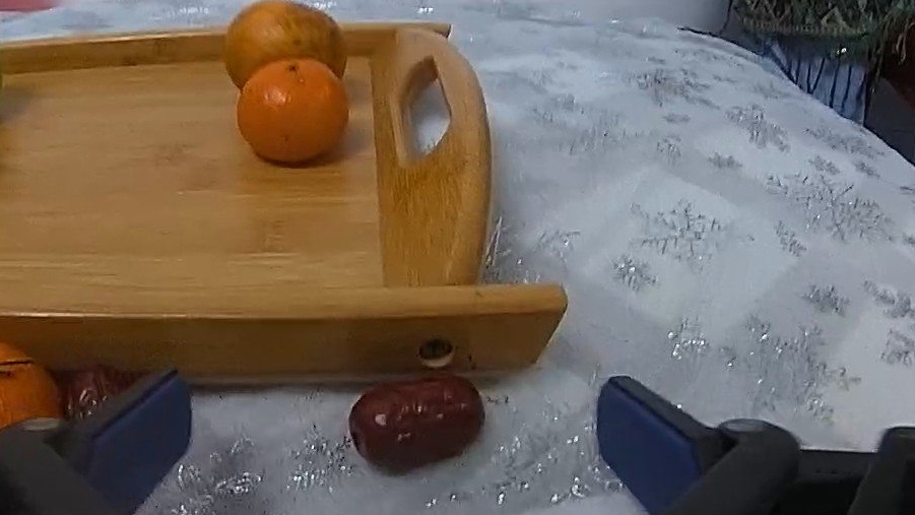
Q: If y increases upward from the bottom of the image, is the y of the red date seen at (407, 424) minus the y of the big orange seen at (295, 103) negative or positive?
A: negative
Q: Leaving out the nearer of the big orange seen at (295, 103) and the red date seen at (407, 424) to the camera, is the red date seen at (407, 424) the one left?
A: no
